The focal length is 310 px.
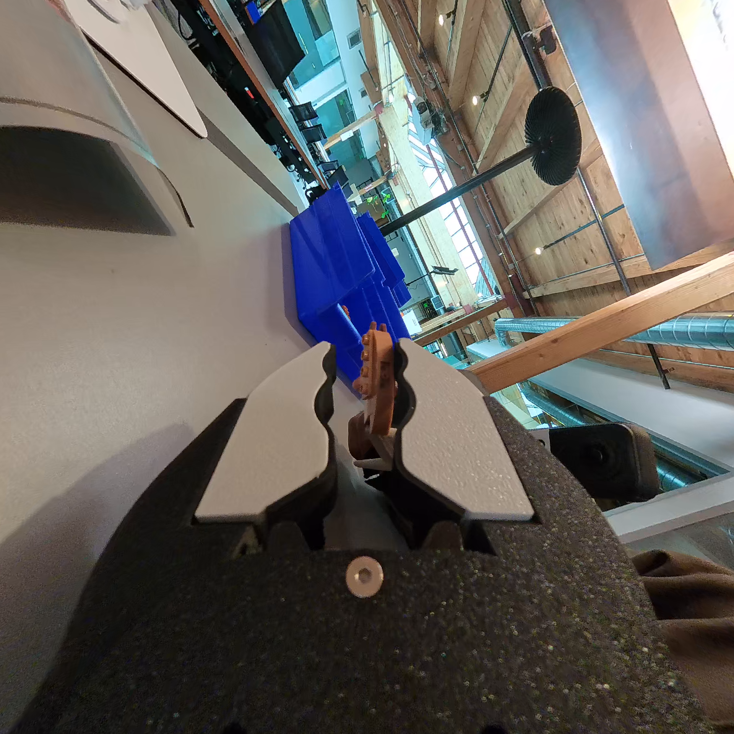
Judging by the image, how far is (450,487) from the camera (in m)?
0.068

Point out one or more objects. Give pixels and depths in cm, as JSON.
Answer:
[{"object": "blue bins", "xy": [337, 270], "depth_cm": 35.7}, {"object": "brown lego assembly", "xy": [377, 381], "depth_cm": 13.2}]

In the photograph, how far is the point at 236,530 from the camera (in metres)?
0.060

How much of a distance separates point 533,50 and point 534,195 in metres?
1.834

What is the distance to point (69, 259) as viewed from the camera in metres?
0.124

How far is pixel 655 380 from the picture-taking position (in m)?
3.373

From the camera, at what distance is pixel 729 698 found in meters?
0.194

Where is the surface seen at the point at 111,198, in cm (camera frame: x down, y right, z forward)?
(-8.8, -13.4, 16.1)

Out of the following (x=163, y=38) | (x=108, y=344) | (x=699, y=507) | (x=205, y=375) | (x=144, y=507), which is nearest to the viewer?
(x=144, y=507)

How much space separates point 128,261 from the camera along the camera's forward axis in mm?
154

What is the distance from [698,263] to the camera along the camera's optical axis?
234.1 cm

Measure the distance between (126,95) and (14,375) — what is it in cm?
24.2

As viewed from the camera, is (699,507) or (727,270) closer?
(727,270)

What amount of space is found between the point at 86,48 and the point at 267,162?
1.744 feet

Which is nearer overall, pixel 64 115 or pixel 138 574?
pixel 138 574

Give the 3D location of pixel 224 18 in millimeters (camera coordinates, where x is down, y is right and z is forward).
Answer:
(-1660, -681, 1469)

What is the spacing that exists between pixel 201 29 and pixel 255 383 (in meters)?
2.108

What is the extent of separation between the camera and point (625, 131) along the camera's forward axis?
1.771 meters
